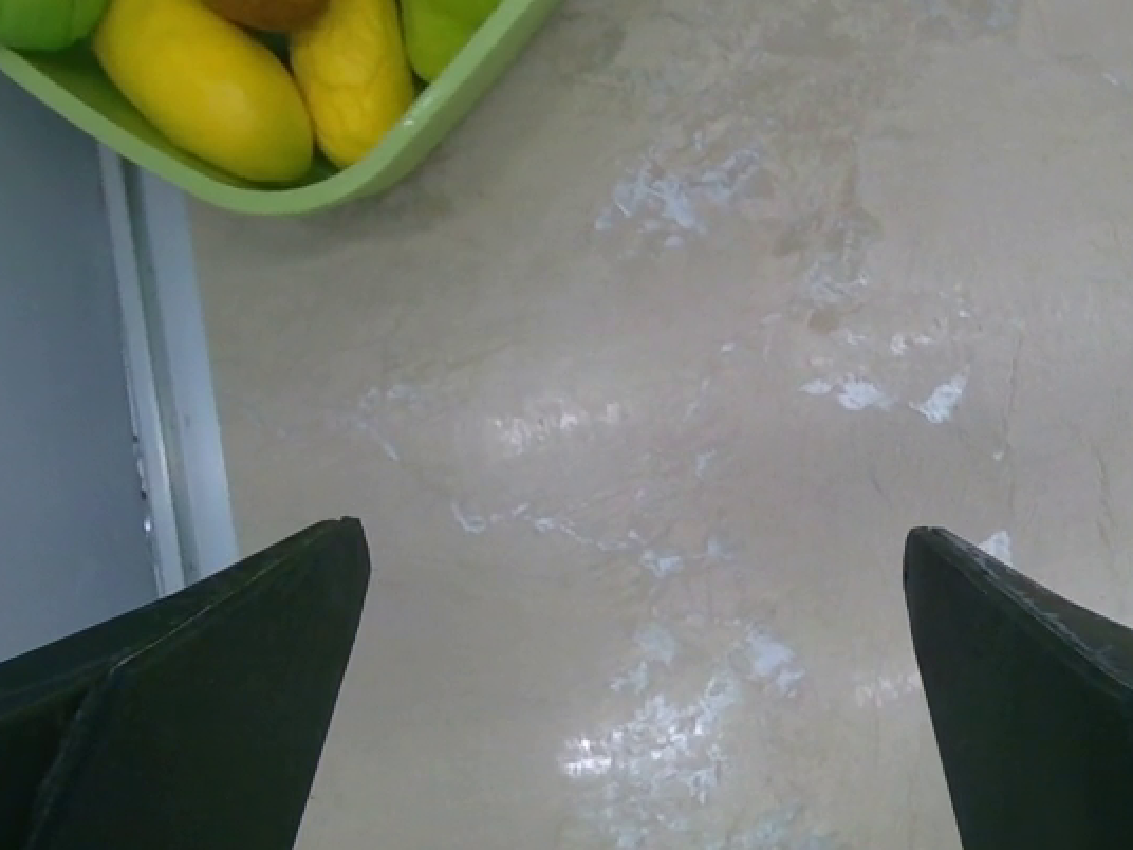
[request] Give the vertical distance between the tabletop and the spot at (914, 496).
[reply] 0.000 m
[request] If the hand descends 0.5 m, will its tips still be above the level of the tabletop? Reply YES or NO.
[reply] NO
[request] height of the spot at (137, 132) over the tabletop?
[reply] 0.077 m
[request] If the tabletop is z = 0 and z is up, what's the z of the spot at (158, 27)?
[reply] 0.072 m
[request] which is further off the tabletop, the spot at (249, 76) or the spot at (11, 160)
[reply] the spot at (249, 76)
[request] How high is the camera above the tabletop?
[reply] 0.404 m
